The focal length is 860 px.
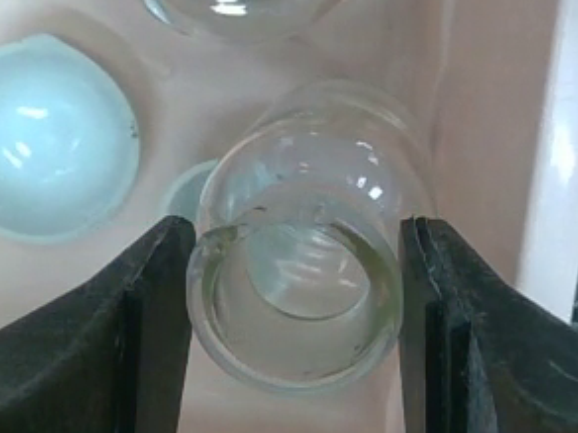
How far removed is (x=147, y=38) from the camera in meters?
0.286

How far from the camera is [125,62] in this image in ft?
0.947

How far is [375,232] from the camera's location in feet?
0.473

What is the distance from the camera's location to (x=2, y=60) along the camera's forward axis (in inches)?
10.90

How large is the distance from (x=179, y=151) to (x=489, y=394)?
22.8 centimetres

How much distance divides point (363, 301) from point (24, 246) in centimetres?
19.1

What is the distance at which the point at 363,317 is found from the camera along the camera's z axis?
0.145 m

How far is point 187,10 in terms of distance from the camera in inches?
9.17

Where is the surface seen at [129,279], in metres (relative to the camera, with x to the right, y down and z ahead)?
(-0.020, 0.008, 0.111)

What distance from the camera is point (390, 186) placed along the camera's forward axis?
155 millimetres

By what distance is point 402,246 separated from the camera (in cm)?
14.5

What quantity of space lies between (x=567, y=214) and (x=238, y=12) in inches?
4.61

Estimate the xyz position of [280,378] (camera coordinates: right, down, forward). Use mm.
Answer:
(-1, 26, 144)

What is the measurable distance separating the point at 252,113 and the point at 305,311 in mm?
152

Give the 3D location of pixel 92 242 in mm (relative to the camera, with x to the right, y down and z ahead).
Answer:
(-67, 8, 304)

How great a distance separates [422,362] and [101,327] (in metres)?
0.046

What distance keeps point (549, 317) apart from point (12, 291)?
9.80 inches

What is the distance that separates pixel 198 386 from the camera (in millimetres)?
316
